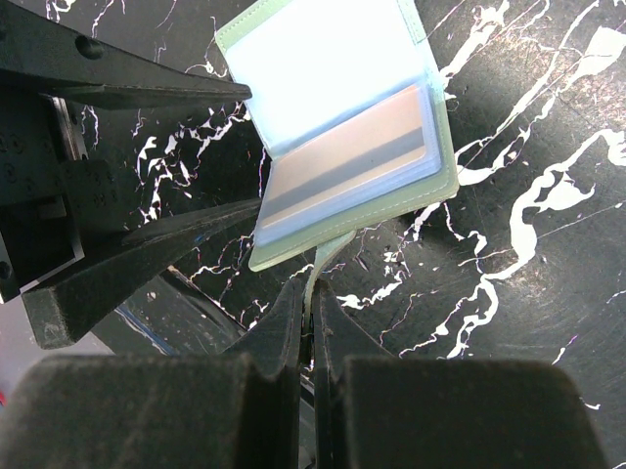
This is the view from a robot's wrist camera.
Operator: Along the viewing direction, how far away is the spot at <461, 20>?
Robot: About 17.5 cm from the camera.
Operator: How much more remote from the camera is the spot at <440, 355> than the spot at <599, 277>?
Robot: It's 4.8 cm farther away.
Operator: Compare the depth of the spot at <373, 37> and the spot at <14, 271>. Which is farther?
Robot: It would be the spot at <373, 37>.
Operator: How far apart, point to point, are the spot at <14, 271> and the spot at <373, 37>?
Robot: I get 18.0 cm.
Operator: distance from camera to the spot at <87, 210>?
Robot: 16.9 cm.
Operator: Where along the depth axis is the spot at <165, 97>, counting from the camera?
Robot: Depth: 16.6 cm.
